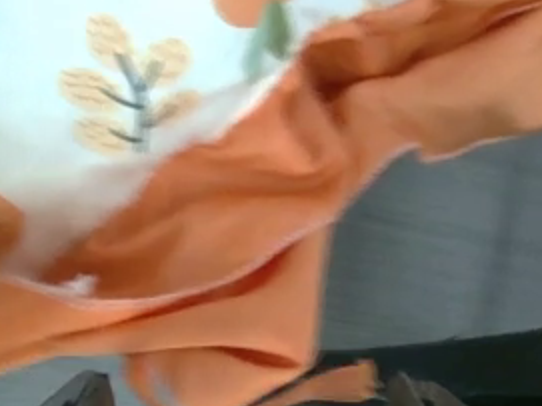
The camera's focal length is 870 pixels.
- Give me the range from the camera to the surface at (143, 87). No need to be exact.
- About 0.24 meters.
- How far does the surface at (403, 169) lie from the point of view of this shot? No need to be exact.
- 0.43 meters from the camera.
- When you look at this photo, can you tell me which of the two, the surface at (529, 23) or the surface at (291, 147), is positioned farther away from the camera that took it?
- I'd go with the surface at (529, 23).
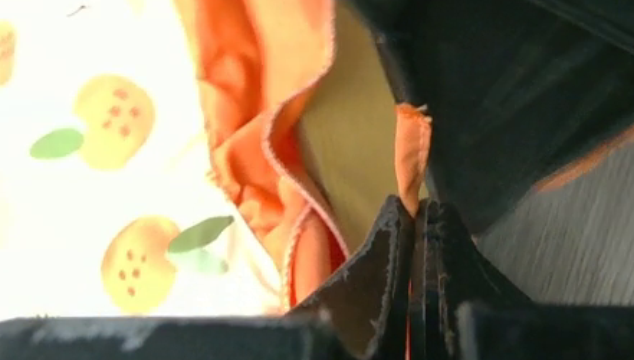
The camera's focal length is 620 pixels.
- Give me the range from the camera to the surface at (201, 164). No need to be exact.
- About 0.25 meters.
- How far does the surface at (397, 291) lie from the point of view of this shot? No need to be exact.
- 0.09 meters from the camera.
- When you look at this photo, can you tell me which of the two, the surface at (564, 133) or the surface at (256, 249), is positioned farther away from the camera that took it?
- I'd go with the surface at (256, 249).
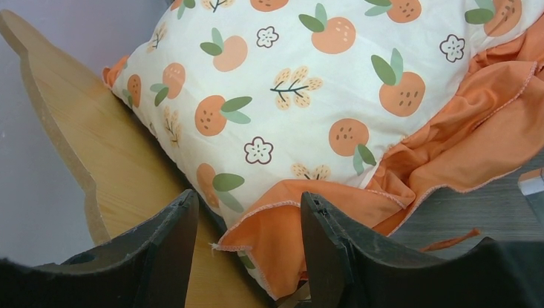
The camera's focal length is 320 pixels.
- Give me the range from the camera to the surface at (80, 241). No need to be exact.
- About 0.42 meters.
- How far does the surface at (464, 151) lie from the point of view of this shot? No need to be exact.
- 0.27 meters from the camera.
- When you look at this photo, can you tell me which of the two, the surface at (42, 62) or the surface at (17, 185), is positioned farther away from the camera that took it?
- I'd go with the surface at (17, 185).
